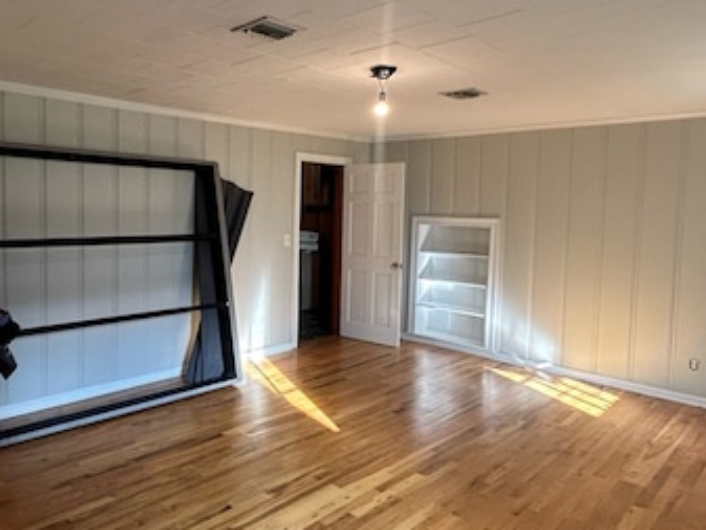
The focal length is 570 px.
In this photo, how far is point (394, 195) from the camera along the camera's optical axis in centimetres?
626

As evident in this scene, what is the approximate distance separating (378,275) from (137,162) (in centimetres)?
312

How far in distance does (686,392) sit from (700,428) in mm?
594

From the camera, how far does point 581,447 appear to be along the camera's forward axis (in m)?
4.03

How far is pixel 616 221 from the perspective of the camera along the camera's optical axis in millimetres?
5303

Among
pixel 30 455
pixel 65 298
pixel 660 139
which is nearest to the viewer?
pixel 30 455

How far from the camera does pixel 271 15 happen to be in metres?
2.40

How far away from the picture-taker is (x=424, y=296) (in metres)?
6.81

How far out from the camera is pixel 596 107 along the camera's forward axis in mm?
4697

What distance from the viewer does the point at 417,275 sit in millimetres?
6724

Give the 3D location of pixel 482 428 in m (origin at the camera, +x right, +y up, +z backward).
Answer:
(0.87, -1.14, -4.24)

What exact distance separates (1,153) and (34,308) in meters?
1.10

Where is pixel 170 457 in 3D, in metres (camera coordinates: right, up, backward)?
(-1.12, -1.16, -3.38)

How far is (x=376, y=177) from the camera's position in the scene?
6.39m

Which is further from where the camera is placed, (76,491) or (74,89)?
(74,89)

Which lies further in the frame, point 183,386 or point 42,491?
point 183,386

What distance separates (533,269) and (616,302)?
30.1 inches

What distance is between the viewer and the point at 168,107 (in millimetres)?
4472

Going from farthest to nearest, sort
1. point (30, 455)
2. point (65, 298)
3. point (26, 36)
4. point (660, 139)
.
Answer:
point (660, 139) → point (65, 298) → point (30, 455) → point (26, 36)

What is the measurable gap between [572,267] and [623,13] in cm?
336

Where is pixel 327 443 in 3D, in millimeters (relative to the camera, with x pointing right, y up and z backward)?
(-193, -1152, -3784)

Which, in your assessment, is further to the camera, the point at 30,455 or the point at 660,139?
the point at 660,139

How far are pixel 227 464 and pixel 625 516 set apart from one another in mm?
2114
